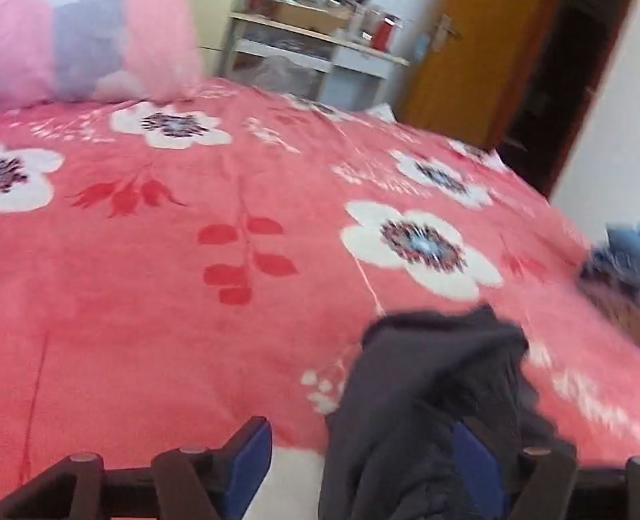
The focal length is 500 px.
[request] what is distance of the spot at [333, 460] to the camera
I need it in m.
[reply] About 0.26 m from the camera.
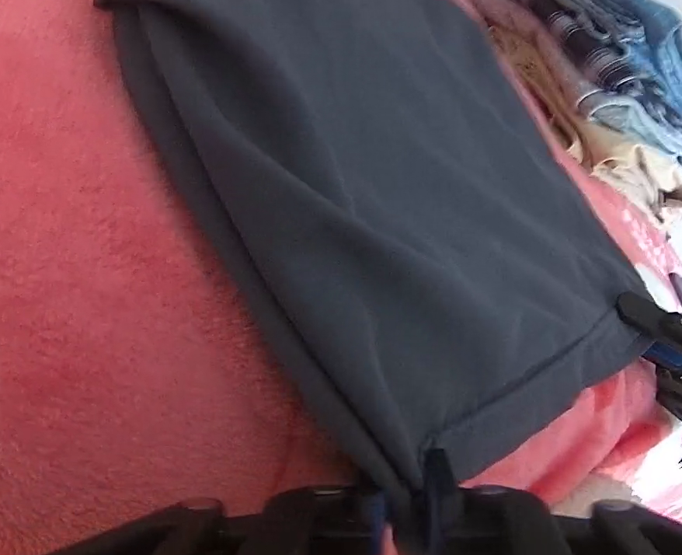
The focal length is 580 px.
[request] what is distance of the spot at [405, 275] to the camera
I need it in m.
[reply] About 0.16 m from the camera.
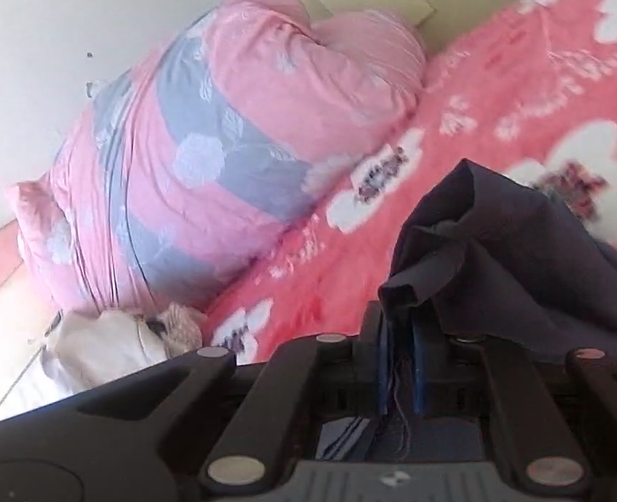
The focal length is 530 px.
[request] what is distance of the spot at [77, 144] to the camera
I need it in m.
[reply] About 1.15 m from the camera.
